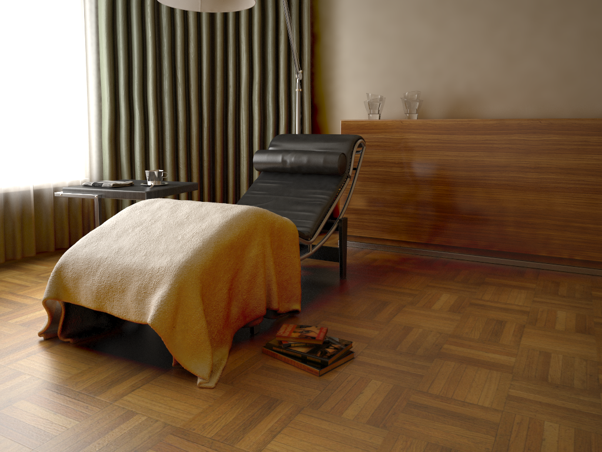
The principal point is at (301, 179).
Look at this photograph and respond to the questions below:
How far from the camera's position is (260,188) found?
303cm

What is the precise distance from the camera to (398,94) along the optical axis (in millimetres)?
3881

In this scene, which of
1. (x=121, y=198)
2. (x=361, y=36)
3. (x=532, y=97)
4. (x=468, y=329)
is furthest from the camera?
(x=361, y=36)

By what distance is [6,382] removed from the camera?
1688 millimetres

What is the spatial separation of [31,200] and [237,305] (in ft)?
6.19

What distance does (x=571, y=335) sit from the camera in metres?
2.11

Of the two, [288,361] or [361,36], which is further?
[361,36]

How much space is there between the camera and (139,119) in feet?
11.9

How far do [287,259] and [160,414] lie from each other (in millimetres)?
917

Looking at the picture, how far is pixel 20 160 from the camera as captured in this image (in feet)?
10.3

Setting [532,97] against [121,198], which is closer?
[121,198]

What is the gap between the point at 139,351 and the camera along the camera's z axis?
1936mm

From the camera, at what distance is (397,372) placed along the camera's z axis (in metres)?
1.78

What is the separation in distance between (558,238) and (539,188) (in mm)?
311

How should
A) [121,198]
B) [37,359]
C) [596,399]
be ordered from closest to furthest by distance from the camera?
[596,399], [37,359], [121,198]

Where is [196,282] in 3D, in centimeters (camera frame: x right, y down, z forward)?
(-35, 35, 175)

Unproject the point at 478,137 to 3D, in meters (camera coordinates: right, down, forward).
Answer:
(1.10, -0.26, 3.22)

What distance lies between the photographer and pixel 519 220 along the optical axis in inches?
124

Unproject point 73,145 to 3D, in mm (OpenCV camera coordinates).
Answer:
(-1516, -224, 3465)

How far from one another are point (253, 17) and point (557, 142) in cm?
225

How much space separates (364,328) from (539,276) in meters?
1.35

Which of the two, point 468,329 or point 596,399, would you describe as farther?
point 468,329

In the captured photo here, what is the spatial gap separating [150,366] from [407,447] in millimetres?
927
